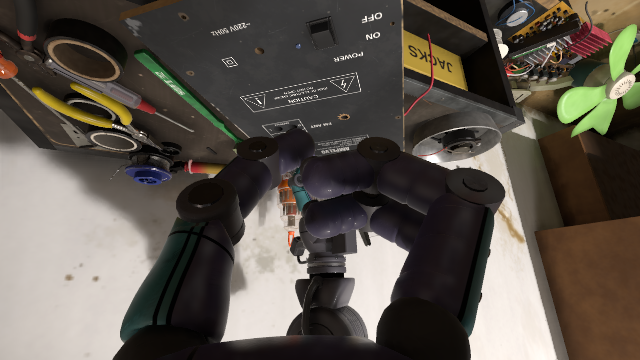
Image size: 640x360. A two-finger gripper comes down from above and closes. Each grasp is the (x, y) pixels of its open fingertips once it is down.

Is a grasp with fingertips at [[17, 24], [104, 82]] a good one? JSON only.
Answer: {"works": false, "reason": "slips"}

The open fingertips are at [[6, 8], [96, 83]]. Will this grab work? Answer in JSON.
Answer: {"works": false, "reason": "slips"}

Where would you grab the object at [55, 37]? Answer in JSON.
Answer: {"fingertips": [[37, 4], [126, 80]]}

